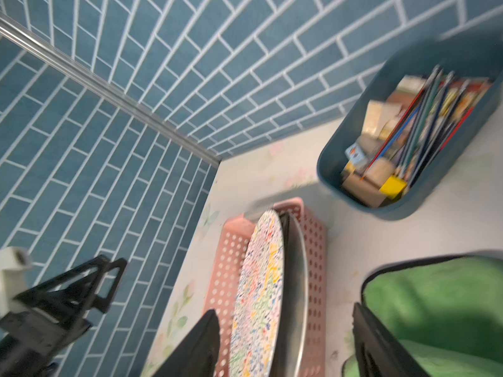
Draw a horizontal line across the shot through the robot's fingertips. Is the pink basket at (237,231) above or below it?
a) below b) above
b
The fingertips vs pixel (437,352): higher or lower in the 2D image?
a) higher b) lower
a
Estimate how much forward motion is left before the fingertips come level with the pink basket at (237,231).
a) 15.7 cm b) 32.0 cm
b
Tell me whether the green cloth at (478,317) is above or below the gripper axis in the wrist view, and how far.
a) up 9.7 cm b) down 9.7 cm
b
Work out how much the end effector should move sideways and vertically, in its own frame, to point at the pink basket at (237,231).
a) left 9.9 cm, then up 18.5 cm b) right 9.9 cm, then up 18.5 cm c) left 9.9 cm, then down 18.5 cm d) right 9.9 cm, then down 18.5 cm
c
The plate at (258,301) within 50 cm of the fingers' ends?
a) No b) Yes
b
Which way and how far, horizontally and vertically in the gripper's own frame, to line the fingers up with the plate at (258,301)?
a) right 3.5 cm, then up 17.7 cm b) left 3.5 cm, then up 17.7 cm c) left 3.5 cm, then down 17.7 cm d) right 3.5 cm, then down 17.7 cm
c
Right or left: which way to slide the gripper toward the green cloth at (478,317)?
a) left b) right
b
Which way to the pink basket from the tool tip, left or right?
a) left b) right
a
